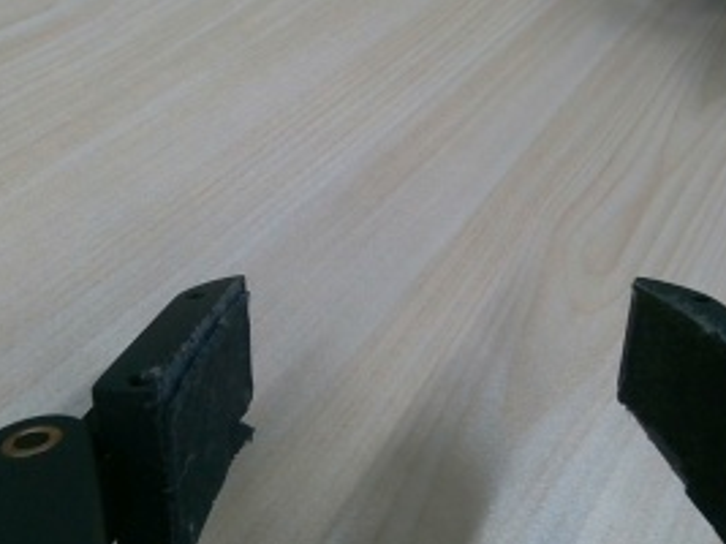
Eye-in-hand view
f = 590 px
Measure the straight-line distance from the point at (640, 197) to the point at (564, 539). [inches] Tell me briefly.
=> Measured in 3D, the distance from the point at (640, 197) to the point at (564, 539) is 4.3 in.
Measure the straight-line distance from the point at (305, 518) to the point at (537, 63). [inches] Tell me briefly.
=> Measured in 3D, the distance from the point at (305, 518) to the point at (537, 63) is 6.7 in.
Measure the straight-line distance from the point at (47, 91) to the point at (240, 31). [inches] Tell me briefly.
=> Measured in 3D, the distance from the point at (47, 91) to the point at (240, 31) is 2.3 in.
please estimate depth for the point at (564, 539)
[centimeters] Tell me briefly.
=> The point at (564, 539) appears at a camera distance of 11.6 cm.
